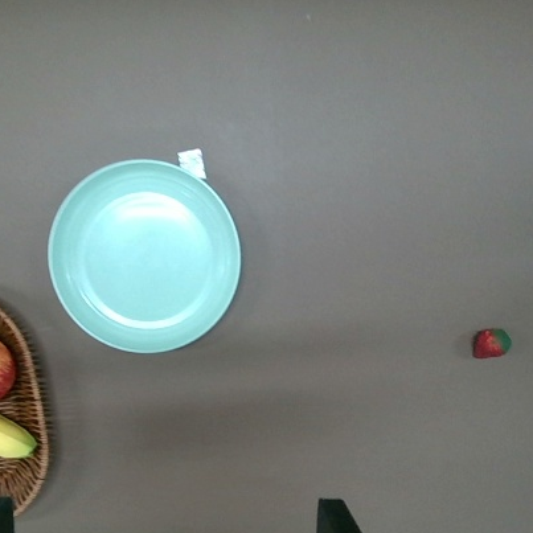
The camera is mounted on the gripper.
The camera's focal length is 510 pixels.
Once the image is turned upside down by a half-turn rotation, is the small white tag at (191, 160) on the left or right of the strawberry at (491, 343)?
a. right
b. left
a.
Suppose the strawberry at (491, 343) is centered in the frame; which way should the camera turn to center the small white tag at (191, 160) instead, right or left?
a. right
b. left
b.
